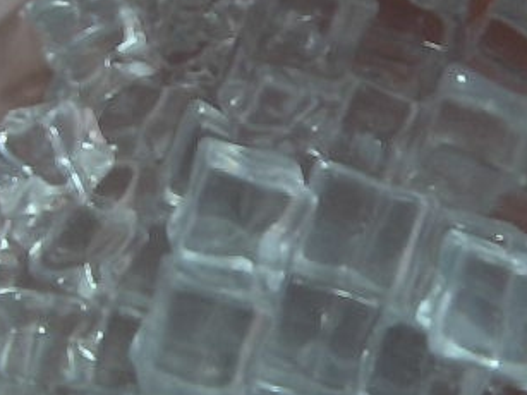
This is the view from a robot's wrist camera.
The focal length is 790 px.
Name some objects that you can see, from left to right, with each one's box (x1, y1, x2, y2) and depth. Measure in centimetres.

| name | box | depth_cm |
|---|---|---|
| clear plastic ice cube | [168, 139, 312, 287] | 15.9 |
| clear plastic ice cube | [294, 161, 429, 301] | 16.1 |

